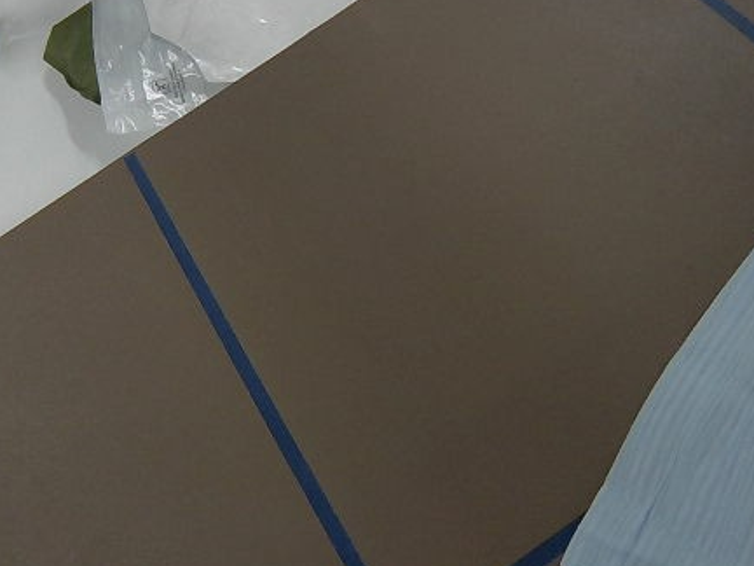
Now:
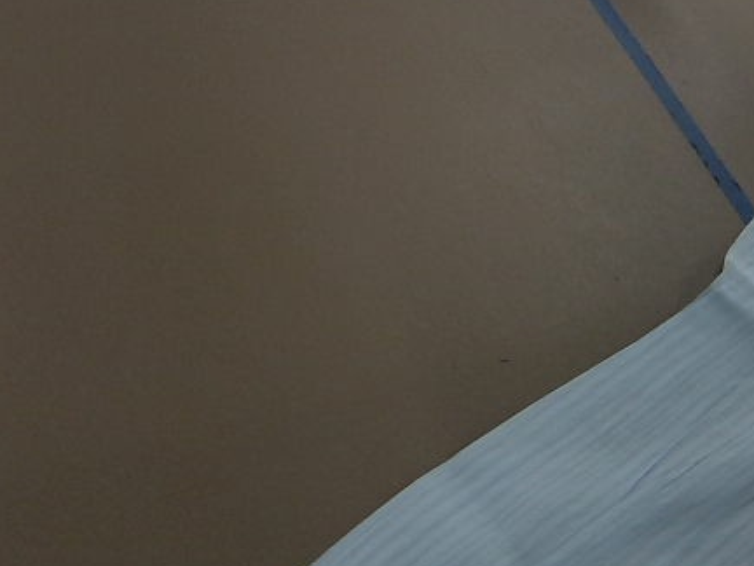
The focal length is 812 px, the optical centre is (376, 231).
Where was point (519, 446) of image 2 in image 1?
[724, 319]
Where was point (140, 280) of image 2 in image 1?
[430, 301]
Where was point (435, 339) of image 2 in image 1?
[639, 269]
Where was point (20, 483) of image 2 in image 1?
[427, 451]
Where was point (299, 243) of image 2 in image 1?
[519, 237]
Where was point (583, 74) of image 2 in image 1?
[663, 23]
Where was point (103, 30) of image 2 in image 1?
[307, 132]
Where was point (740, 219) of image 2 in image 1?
out of view
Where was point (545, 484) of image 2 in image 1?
[751, 338]
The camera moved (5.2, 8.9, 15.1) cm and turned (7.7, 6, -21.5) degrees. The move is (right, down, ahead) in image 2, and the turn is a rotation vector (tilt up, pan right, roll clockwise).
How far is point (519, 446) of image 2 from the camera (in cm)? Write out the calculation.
Match in image 1: (724, 319)
Lens distortion: small
Without the rotation = (724, 319) rotated by (-7.7, -6, 21.5) degrees = (563, 531)
Disparity in y = 531 − 446 = 85 px
Pixels from centre = 531 − 231 = 300 px
Depth = (focal length × move down − pixels from centre × move ahead) ÷ disparity = (812 × 8.9 − 300 × 15.1) ÷ 85 = (7226.8 − 4530) ÷ 85 = 2696.8 ÷ 85 = 31.7 cm
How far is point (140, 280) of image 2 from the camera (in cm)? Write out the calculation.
Match in image 1: (430, 301)
Lens distortion: small
Without the rotation = (430, 301) rotated by (-7.7, -6, 21.5) degrees = (296, 410)
Disparity in x = 296 − 140 = 156 px
Pixels from centre = 296 − 376 = -80 px
Depth = (focal length × move right − pixels from centre × move ahead) ÷ disparity = (812 × 5.2 − (-80) × 15.1) ÷ 156 = (4222.4 − (-1208)) ÷ 156 = 5430.4 ÷ 156 = 34.8 cm
